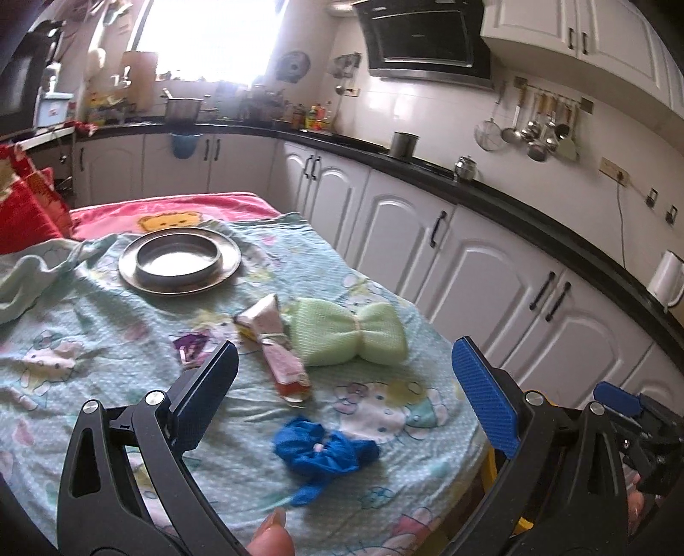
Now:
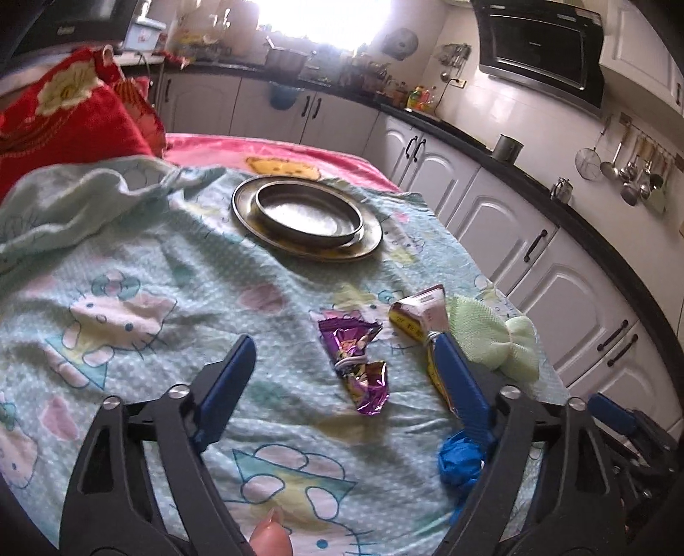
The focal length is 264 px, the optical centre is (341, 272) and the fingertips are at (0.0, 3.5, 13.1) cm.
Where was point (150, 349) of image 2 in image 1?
[71, 378]
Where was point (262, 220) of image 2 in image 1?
[138, 273]
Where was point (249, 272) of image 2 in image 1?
[127, 315]
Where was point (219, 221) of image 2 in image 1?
[109, 280]
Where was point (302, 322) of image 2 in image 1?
[160, 344]
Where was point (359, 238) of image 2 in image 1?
[216, 270]
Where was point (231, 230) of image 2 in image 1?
[116, 286]
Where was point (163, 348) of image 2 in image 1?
[78, 376]
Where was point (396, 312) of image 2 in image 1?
[238, 325]
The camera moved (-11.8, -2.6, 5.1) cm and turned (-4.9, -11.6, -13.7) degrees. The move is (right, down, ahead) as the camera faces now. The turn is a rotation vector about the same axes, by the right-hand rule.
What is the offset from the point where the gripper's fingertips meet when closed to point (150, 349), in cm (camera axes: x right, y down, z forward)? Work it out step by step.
Match in image 1: (71, 378)
Lens distortion: too large to triangulate
Estimated depth: about 14.4 cm
Right of the camera: about -13.5 cm
Down from the camera: about 5.4 cm
From the fingertips = (right, down, depth) - fingertips = (-13.5, 5.4, 14.4) - (0.0, 3.5, 13.1) = (-13.5, 1.9, 1.3) cm
Between the fingers? no
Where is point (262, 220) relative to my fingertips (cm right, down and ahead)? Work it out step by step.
Match in image 1: (138, 273)
Lens distortion: too large to triangulate
Estimated depth: about 27.8 cm
Right of the camera: about -8.8 cm
Down from the camera: about -5.8 cm
From the fingertips = (right, down, depth) - fingertips = (-8.8, -5.8, 27.8) - (0.0, 3.5, 13.1) = (-8.8, -9.3, 14.7) cm
Between the fingers? no
